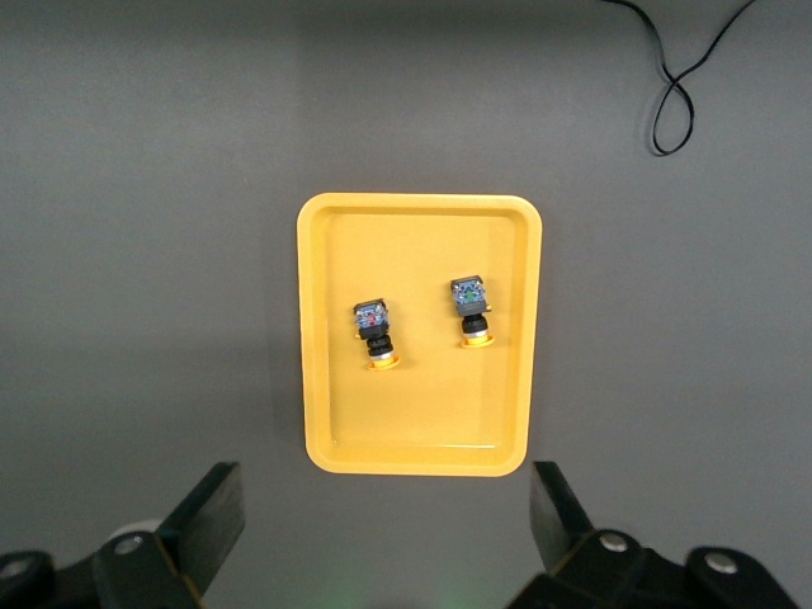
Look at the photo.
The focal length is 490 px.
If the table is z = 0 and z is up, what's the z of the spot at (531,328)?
around 2.7 centimetres
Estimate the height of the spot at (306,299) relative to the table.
around 2.7 centimetres
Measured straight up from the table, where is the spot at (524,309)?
around 2.6 centimetres
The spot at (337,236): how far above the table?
around 0.0 centimetres
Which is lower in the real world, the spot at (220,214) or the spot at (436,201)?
the spot at (220,214)
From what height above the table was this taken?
around 56.4 centimetres
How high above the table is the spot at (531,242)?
around 2.7 centimetres
